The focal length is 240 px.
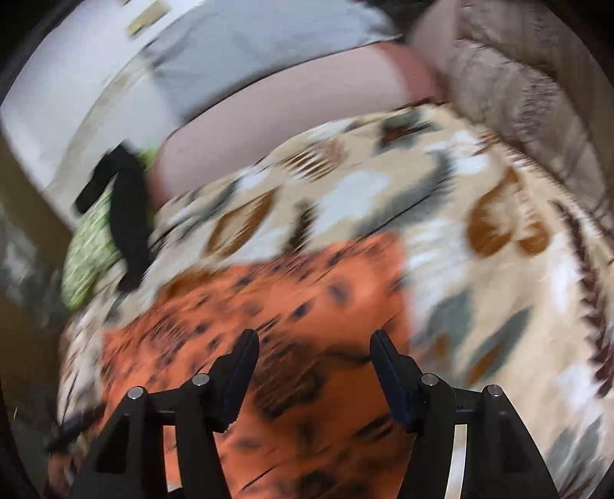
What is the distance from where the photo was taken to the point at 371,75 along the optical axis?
36.6 cm

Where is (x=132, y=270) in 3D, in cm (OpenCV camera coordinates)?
(-44.1, 0.3, 45.7)

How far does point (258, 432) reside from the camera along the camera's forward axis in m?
0.161

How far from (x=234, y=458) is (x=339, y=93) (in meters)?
0.603

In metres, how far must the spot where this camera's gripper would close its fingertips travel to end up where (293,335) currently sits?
0.076

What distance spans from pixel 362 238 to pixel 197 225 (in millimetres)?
359

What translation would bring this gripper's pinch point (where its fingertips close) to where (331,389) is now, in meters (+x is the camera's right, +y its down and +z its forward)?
(0.015, 0.056, 0.034)

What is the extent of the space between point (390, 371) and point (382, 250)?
6.17 inches

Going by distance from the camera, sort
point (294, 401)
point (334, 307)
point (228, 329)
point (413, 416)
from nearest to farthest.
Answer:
point (413, 416) < point (294, 401) < point (334, 307) < point (228, 329)

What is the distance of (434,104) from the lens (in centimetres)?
36.8

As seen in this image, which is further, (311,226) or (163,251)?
(163,251)

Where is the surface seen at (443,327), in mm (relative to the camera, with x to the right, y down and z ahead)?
(111, 49, 170)

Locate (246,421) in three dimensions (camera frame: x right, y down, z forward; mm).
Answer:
(-57, 135, 170)

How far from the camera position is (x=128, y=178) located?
49.6 centimetres

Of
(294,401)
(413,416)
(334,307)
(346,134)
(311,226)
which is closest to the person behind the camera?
(413,416)

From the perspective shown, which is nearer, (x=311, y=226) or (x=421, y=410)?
(x=421, y=410)

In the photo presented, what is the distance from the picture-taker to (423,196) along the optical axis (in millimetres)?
265

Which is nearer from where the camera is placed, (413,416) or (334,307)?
(413,416)

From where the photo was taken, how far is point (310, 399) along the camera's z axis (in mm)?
165

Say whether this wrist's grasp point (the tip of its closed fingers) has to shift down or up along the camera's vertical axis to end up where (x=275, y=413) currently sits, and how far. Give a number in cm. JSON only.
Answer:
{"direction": "down", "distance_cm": 8.3}

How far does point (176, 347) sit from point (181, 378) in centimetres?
4.2

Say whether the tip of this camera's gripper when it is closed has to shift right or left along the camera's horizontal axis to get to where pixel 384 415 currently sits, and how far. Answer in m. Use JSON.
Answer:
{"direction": "right", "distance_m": 0.051}

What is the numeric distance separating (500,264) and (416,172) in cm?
19.5

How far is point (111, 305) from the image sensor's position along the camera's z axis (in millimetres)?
445

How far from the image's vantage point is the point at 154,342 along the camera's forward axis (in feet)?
0.837

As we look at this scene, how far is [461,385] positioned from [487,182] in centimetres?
25.0

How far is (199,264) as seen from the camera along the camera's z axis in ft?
1.235
